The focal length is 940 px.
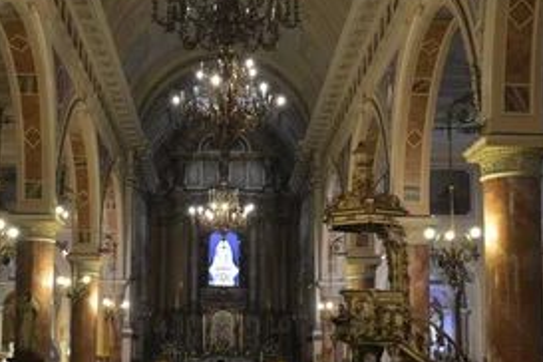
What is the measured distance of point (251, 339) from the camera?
122ft

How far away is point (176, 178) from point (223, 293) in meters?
5.27

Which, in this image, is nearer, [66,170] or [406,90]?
[406,90]

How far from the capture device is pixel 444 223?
30.4 meters

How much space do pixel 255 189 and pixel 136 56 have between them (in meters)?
14.0

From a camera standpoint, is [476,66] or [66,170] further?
[66,170]

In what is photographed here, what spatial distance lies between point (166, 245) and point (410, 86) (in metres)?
23.9

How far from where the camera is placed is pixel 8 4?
45.8 ft

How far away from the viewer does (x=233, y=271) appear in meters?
38.9

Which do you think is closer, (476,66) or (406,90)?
(476,66)

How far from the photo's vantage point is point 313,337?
1229 inches

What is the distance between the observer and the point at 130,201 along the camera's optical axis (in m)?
29.7

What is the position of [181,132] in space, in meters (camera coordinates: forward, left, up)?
(38.81, 3.70, 2.01)

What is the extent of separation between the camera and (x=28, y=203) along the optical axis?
1645 centimetres

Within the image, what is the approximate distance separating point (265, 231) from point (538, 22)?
2781cm

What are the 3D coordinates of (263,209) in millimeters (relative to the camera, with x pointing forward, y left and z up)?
(38994, 340, -1201)

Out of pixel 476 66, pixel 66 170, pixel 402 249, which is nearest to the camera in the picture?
pixel 476 66

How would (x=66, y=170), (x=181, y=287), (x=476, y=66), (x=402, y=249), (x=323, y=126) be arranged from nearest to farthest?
1. (x=476, y=66)
2. (x=402, y=249)
3. (x=66, y=170)
4. (x=323, y=126)
5. (x=181, y=287)

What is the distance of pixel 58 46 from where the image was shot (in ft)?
55.8

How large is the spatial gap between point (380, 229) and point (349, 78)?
7890 mm

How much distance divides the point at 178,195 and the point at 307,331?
8.71m

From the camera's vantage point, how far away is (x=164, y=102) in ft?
111

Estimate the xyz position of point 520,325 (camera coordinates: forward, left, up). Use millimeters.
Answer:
(11221, -2943, -1712)
